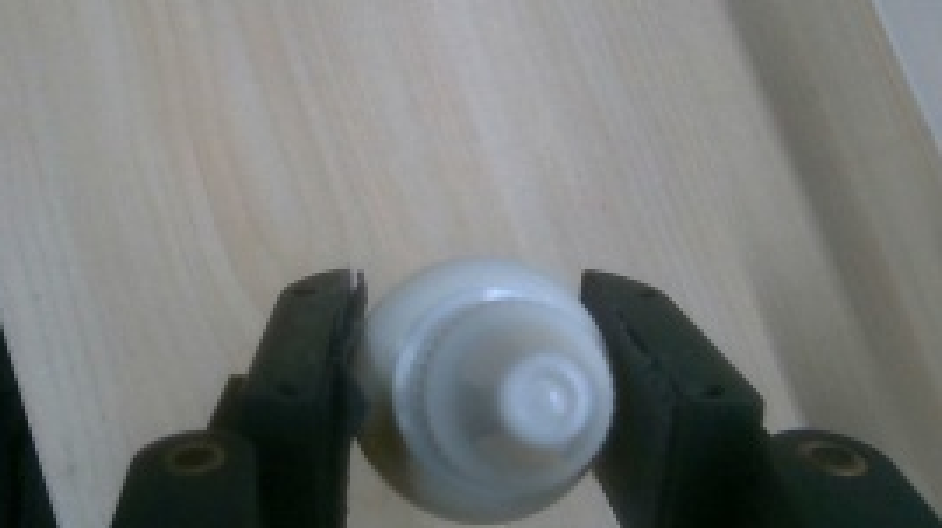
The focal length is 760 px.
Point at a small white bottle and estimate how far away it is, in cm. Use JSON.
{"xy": [485, 393], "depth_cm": 7.8}
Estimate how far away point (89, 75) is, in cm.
16.7
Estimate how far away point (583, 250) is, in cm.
16.9
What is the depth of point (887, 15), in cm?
18.2
